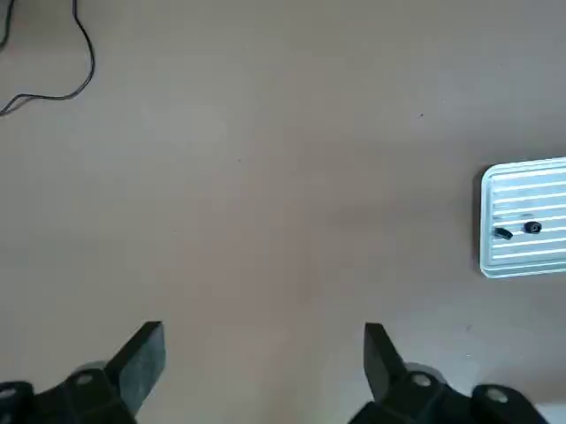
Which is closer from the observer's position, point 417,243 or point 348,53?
point 348,53

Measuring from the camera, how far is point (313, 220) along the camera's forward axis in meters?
0.59

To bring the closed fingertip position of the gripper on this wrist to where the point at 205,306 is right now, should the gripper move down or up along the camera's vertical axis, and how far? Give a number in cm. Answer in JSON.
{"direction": "down", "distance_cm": 11.2}

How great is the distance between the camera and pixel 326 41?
52.4 centimetres

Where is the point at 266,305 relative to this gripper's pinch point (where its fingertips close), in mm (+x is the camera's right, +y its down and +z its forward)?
(-24, 109, 465)

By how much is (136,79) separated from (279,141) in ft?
0.80

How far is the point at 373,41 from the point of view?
0.52 meters

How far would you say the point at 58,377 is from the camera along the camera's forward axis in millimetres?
657

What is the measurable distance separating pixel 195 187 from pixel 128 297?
0.24 meters

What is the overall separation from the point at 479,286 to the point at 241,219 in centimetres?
44.1

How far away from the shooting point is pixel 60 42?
1.729 feet

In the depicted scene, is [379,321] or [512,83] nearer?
[512,83]

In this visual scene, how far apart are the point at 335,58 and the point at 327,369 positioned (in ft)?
1.80

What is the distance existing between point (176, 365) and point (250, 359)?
0.14m

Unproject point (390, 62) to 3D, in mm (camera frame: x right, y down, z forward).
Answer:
(165, -241, 530)

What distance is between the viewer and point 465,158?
22.12 inches

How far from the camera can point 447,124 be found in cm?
55.0

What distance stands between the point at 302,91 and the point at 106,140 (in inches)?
12.97

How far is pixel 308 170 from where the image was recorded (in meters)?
0.57

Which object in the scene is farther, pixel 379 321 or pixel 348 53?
pixel 379 321

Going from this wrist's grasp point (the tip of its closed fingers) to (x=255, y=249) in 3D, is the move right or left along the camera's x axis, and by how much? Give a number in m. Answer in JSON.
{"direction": "left", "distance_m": 0.043}

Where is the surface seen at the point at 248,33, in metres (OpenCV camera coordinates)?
(-0.054, -0.282, 0.522)

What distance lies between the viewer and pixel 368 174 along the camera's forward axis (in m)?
0.57

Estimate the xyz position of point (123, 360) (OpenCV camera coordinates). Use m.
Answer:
(-0.051, 0.046, 0.108)

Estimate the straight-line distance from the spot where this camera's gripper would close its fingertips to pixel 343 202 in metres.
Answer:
0.44
